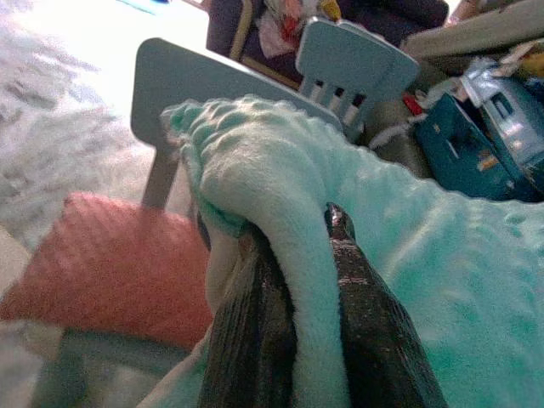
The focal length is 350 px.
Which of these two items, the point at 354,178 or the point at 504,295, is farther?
the point at 354,178

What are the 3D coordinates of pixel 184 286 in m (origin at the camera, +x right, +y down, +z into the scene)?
(-0.152, 0.137, 0.565)

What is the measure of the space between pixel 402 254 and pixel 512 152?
2.846 ft

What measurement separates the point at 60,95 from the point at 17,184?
53.1 centimetres

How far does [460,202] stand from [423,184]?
19 millimetres

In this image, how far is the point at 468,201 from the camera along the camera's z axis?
16.8 centimetres

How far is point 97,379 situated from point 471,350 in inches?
35.40

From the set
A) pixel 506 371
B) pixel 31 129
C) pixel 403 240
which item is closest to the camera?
pixel 506 371

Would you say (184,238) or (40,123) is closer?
(184,238)

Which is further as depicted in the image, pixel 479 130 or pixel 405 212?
pixel 479 130

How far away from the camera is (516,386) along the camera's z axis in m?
0.090

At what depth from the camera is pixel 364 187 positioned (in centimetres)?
13.6

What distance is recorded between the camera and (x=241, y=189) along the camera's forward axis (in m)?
0.074

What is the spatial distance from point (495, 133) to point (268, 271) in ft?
3.390

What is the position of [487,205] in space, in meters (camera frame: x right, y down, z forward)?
(0.106, 0.001, 0.173)

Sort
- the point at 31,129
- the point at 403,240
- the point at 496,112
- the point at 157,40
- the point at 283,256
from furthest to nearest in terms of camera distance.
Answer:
1. the point at 31,129
2. the point at 496,112
3. the point at 157,40
4. the point at 403,240
5. the point at 283,256

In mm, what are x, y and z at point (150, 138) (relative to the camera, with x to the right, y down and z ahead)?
(-231, -118, 627)

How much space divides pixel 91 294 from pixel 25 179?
756 mm

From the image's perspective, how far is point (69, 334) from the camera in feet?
1.698

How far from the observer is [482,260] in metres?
0.123

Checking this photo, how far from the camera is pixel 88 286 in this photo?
20.21 inches

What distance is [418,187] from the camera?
0.158m

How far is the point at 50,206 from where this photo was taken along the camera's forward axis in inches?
39.88
